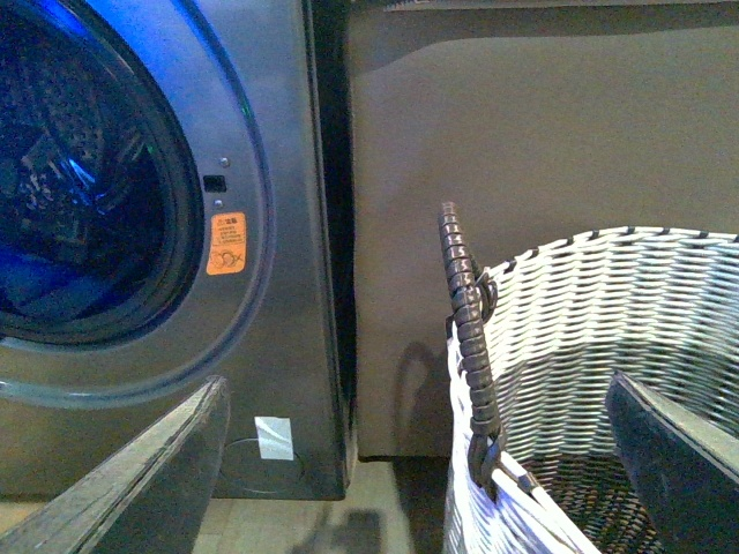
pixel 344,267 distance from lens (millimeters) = 455
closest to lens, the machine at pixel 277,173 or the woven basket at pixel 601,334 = machine
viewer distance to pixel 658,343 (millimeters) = 455
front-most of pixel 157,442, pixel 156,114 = pixel 157,442
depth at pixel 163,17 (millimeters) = 320
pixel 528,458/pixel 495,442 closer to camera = pixel 495,442
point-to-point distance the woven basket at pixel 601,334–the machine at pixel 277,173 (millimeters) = 338
